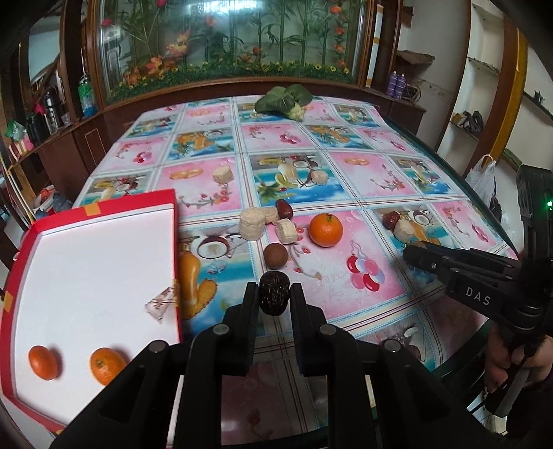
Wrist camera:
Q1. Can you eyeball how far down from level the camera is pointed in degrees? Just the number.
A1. 47

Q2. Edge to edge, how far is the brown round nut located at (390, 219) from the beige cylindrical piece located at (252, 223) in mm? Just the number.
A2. 148

